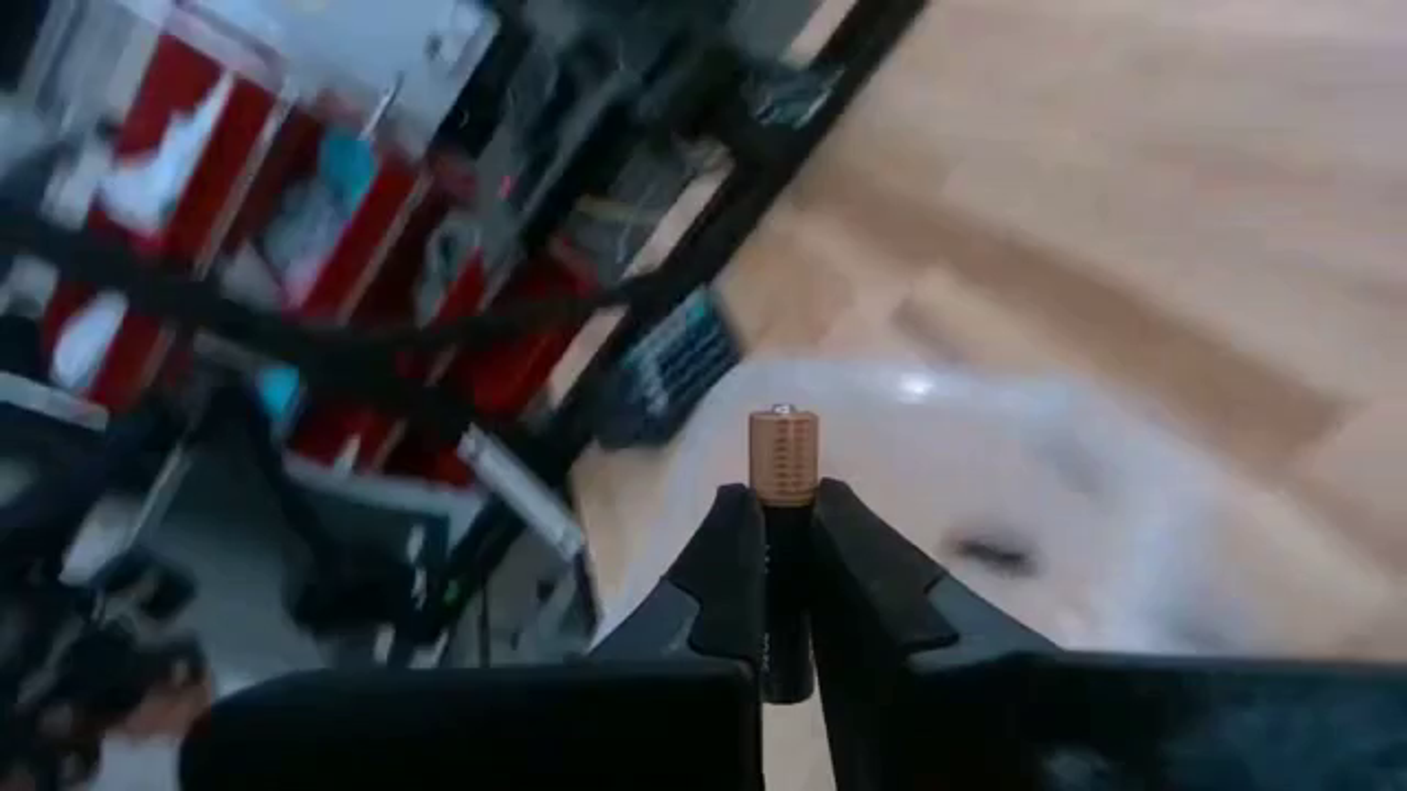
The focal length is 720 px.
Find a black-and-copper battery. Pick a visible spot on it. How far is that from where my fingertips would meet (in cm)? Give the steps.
Where the fingertips would meet: pixel (786, 520), depth ≈ 10.9 cm
Black-and-copper battery: pixel (783, 429), depth ≈ 9.9 cm
Ahead = object depth - fingertip depth = 9.9 - 10.9 = -1.0 cm
Right of the fingertips ≈ -0.1 cm
Down from the fingertips ≈ -1.4 cm
Distance = √(ahead² + right² + down²) = √((-1.0)² + (-0.1)² + (-1.4)²) = 1.7 cm
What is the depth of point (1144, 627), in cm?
27.1
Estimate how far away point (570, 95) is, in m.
1.069
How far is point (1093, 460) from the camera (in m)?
0.313
